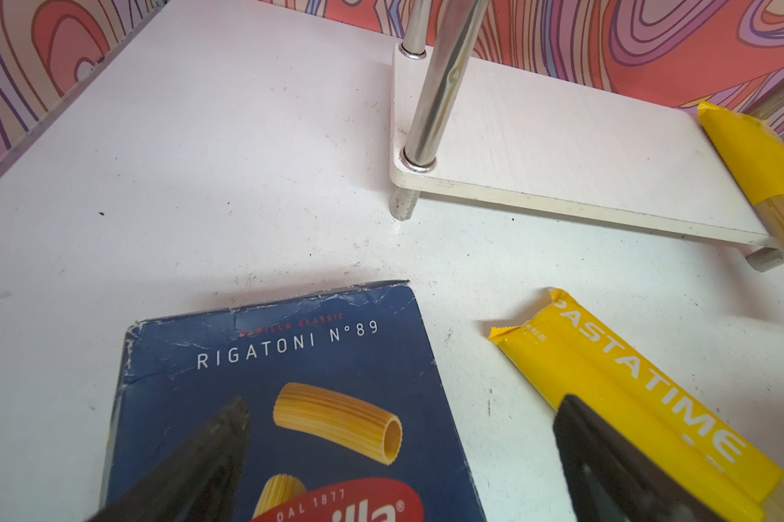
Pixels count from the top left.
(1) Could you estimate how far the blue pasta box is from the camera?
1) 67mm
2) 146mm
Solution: 2) 146mm
